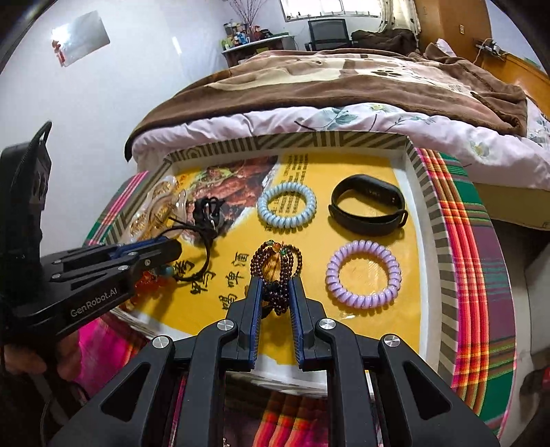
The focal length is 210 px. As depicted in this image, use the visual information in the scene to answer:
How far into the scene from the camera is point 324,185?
0.201 meters

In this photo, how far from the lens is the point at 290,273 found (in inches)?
5.41

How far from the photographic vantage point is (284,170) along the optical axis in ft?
0.756

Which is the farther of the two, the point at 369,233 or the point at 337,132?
the point at 337,132

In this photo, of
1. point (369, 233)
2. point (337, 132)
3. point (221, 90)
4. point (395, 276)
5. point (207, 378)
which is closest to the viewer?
point (207, 378)

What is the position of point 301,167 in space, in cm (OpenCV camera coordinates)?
(3.2, -7.0, 22.7)

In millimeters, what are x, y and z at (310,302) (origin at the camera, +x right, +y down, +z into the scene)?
(18, 34, 96)

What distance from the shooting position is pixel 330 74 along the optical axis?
63.5 centimetres

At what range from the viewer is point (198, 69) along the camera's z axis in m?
1.514

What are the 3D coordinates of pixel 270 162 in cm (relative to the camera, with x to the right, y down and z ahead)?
(-0.3, -8.2, 24.8)

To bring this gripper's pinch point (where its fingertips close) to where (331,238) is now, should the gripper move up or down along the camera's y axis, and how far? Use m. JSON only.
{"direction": "up", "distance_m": 0.030}

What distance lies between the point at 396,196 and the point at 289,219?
0.306ft

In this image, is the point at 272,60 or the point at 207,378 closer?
the point at 207,378

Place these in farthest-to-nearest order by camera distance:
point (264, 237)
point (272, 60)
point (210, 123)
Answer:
point (272, 60) > point (210, 123) > point (264, 237)

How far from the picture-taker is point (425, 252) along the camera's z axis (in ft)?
0.434

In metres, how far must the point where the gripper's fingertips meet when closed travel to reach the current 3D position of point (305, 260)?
0.038

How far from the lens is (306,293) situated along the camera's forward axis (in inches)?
5.58

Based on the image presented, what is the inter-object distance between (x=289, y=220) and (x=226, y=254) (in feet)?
0.201

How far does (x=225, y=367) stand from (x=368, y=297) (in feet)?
0.315

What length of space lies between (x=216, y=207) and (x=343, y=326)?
0.492 feet

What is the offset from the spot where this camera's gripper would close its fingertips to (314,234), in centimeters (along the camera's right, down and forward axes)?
(3.2, -3.4, 4.0)

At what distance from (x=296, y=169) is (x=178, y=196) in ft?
0.434

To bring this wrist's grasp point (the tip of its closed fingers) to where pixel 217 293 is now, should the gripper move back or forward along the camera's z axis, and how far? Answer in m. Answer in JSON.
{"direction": "forward", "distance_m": 0.028}

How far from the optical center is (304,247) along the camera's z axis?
6.44 inches

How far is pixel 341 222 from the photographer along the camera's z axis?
0.163m

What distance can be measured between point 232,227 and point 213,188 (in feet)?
0.245

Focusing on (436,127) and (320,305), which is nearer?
(320,305)
